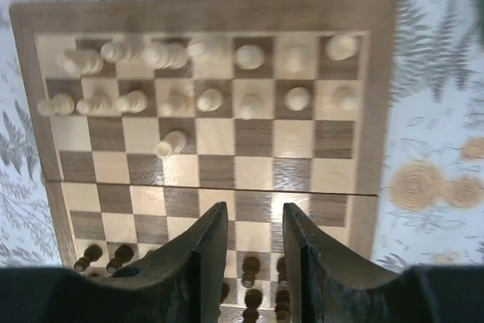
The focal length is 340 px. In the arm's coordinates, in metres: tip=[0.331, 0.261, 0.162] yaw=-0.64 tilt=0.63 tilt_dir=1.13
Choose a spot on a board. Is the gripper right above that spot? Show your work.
Board: pixel (313, 157)
Spot straight below the gripper: (276, 154)
Gap right in the image ≈ 0.029 m
Gap up in the image ≈ -0.002 m
Image right, in the arm's axes = (cos(yaw), sin(yaw)) = (cos(-0.64), sin(-0.64)) = (0.802, -0.597)
Image up, in the arm's axes = (-sin(yaw), cos(yaw)) = (0.597, 0.802)
Move = gap right × image right + gap up × image up = 0.029 × (0.802, -0.597) + (-0.002) × (0.597, 0.802) = (0.022, -0.019) m
New position = tip + move = (0.331, 0.261) + (0.022, -0.019) = (0.353, 0.242) m
Distance to move = √(0.022² + (-0.019)²) = 0.029 m
Lined up (within 0.02 m)? 0.029 ≥ 0.02, so no
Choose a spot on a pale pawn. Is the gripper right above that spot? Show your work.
Pale pawn: pixel (133, 102)
Spot straight below the gripper: (276, 154)
Gap right in the image ≈ -0.102 m
Gap up in the image ≈ 0.042 m
Image right, in the arm's axes = (cos(yaw), sin(yaw)) = (cos(-0.64), sin(-0.64)) = (0.802, -0.597)
Image up, in the arm's axes = (-sin(yaw), cos(yaw)) = (0.597, 0.802)
Move = gap right × image right + gap up × image up = -0.102 × (0.802, -0.597) + 0.042 × (0.597, 0.802) = (-0.057, 0.095) m
New position = tip + move = (0.331, 0.261) + (-0.057, 0.095) = (0.274, 0.356) m
Distance to move = √((-0.057)² + 0.095²) = 0.111 m
Lined up (within 0.02 m)? 0.111 ≥ 0.02, so no
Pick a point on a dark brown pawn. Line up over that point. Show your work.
Dark brown pawn: pixel (124, 253)
Spot straight below the gripper: (276, 154)
Gap right in the image ≈ -0.138 m
Gap up in the image ≈ -0.094 m
Image right, in the arm's axes = (cos(yaw), sin(yaw)) = (cos(-0.64), sin(-0.64)) = (0.802, -0.597)
Image up, in the arm's axes = (-sin(yaw), cos(yaw)) = (0.597, 0.802)
Move = gap right × image right + gap up × image up = -0.138 × (0.802, -0.597) + (-0.094) × (0.597, 0.802) = (-0.167, 0.007) m
New position = tip + move = (0.331, 0.261) + (-0.167, 0.007) = (0.164, 0.268) m
Distance to move = √((-0.167)² + 0.007²) = 0.167 m
Lined up before moving (within 0.02 m)? 0.167 ≥ 0.02, so no
